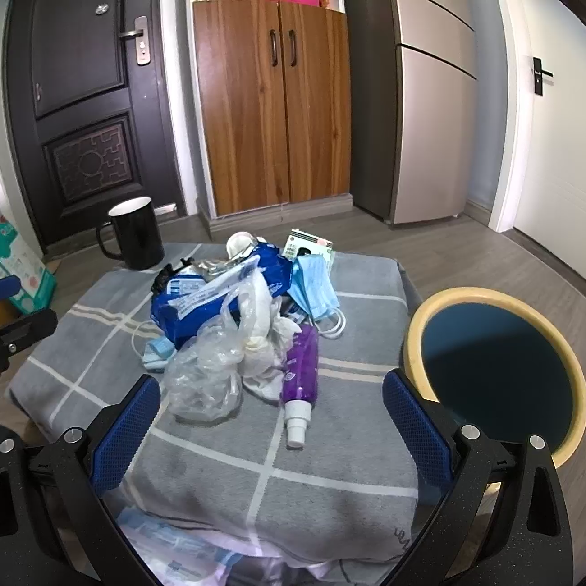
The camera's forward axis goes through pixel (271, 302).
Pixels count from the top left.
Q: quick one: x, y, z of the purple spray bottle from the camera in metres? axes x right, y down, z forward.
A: (0.024, 0.071, 0.235)
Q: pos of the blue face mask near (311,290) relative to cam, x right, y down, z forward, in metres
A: (0.044, -0.009, 0.321)
